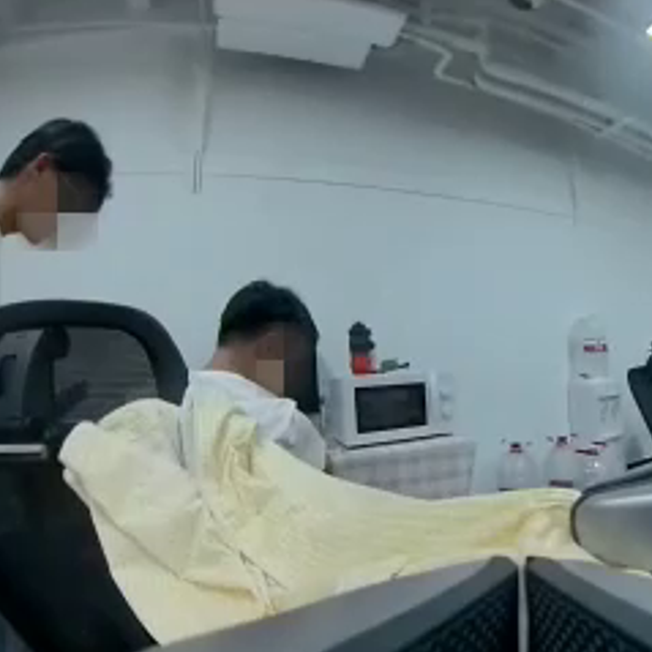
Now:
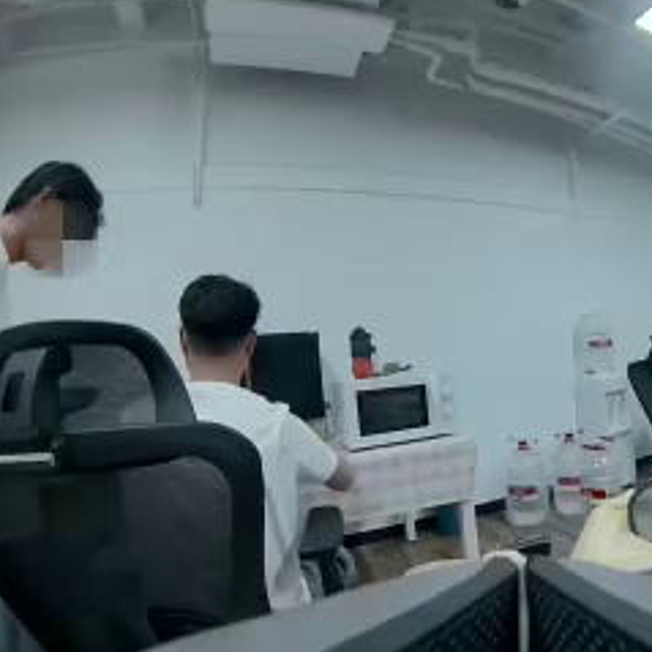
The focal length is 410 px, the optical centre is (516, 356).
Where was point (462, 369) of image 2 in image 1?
[460, 369]
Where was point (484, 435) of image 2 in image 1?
[480, 436]
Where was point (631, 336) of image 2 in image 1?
[626, 342]
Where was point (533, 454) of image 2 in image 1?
[525, 456]
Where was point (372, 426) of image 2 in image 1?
[370, 424]
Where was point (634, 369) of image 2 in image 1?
[633, 375]
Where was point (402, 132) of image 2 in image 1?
[407, 127]
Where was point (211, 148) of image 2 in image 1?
[212, 134]
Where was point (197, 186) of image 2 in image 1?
[197, 172]
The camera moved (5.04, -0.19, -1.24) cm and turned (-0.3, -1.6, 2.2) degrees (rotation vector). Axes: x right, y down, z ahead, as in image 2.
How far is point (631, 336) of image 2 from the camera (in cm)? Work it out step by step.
In image 1: (626, 342)
Lens distortion: small
With the camera's turn undone = (626, 342) rotated by (0.3, 1.6, -2.2) degrees = (638, 335)
Disparity in x = 638 - 631 = 7 px, too small to triangulate
Depth by eye ~ 341.0 cm
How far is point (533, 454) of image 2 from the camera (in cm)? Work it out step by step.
In image 1: (525, 456)
Lens distortion: small
With the camera's turn undone = (525, 456) rotated by (0.3, 1.6, -2.2) degrees = (540, 453)
Disparity in x = 540 - 533 = 7 px, too small to triangulate
Depth by eye ~ 250.4 cm
